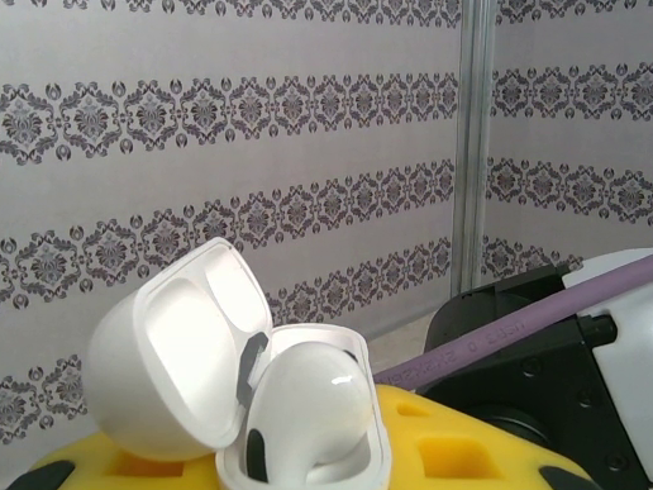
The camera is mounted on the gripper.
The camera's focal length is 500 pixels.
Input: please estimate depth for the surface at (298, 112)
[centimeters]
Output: 61.1
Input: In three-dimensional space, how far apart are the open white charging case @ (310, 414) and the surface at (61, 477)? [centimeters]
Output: 3.2
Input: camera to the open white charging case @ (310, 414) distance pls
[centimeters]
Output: 6.0
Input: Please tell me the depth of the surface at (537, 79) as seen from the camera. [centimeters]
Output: 72.3
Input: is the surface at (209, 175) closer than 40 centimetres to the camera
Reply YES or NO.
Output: NO.
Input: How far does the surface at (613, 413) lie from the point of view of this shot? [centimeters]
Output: 14.8
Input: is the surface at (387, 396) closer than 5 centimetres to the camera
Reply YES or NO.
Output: NO.
